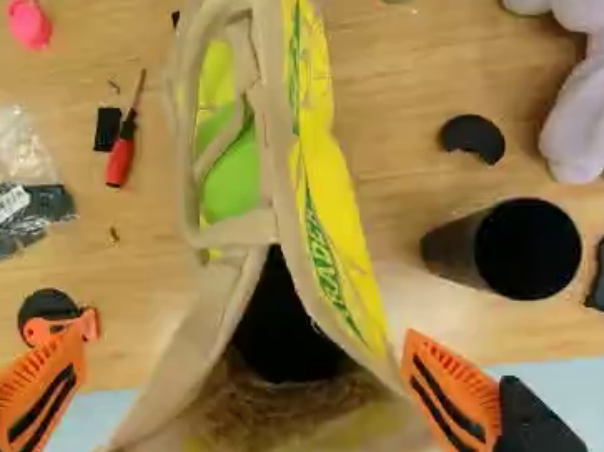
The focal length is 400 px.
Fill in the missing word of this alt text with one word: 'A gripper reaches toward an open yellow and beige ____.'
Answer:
bag
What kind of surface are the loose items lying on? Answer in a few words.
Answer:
A light wooden surface
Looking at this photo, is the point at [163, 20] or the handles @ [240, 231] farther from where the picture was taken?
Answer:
point at [163, 20]
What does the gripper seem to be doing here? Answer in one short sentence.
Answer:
It seems to be handling an open bag, perhaps to put things in it or take them out.
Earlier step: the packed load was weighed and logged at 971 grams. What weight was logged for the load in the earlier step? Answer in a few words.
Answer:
971 grams
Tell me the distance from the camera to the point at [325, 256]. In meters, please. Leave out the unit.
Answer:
0.302
